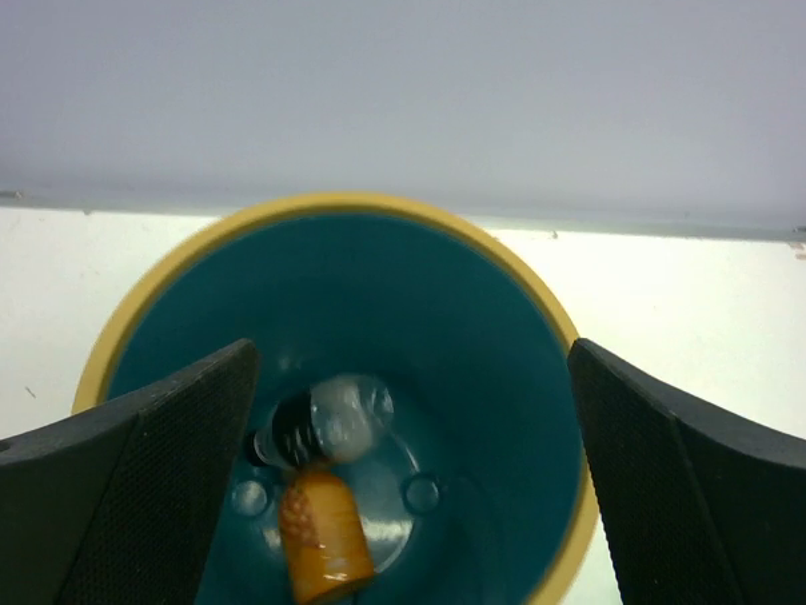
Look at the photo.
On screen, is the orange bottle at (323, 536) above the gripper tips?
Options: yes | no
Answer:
no
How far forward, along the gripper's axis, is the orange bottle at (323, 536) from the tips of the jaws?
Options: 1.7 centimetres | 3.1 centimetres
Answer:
3.1 centimetres
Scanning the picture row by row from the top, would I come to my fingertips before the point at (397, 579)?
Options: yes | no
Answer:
yes
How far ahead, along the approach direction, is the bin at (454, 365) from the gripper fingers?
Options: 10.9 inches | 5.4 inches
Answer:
5.4 inches
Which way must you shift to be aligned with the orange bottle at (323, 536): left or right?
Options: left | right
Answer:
left
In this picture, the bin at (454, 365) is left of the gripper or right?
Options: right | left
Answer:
right
